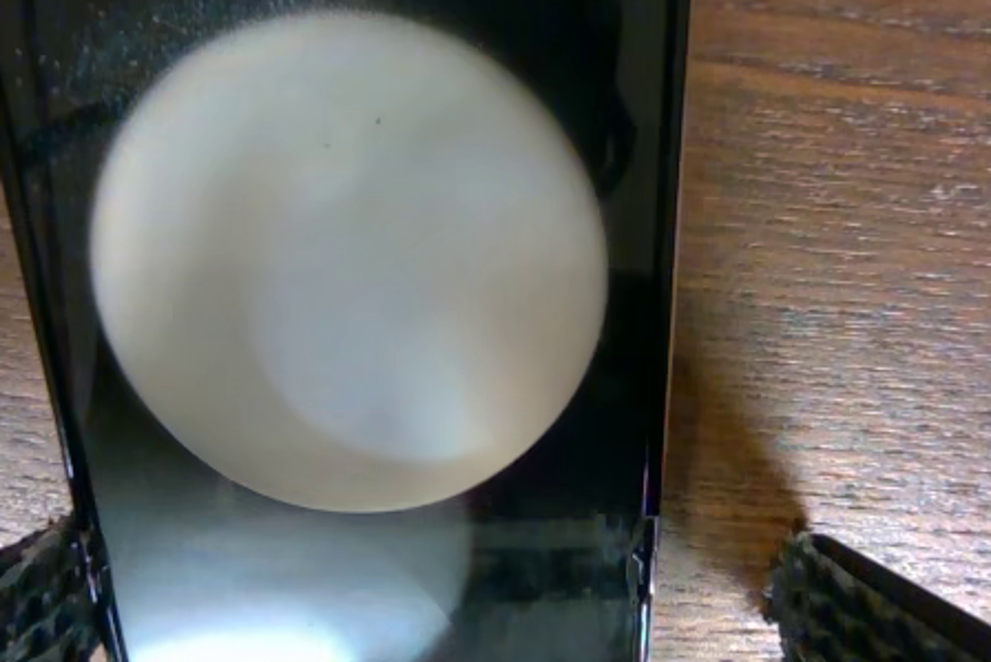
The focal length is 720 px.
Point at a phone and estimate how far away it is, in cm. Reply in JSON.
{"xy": [467, 601], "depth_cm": 9.2}
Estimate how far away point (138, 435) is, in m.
0.085
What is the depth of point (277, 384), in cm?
8.0
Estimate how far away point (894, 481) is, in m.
0.095
